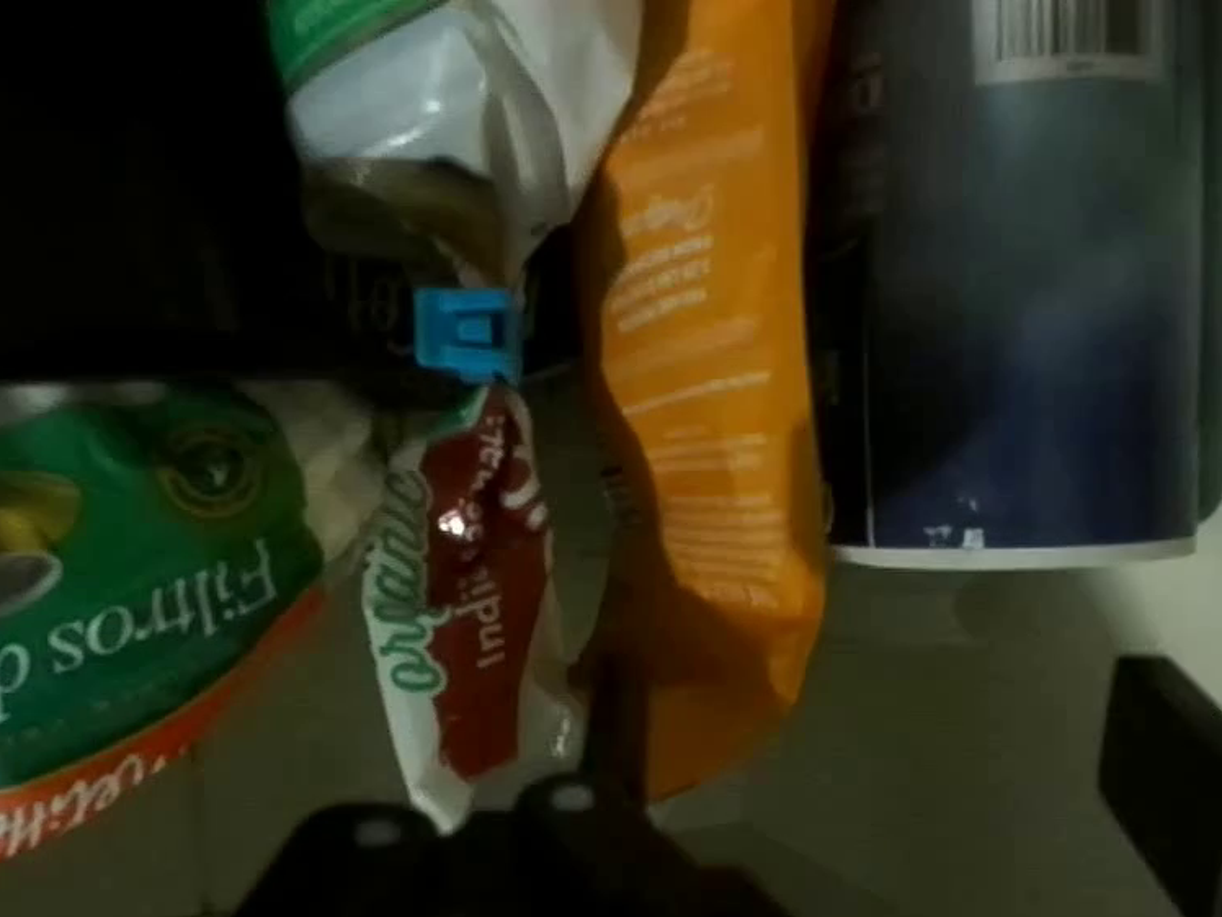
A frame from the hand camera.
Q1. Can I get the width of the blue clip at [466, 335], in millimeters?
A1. Around 17 mm

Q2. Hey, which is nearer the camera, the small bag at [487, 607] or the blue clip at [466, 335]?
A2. The blue clip

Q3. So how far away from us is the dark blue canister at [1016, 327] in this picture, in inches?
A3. Around 9 in

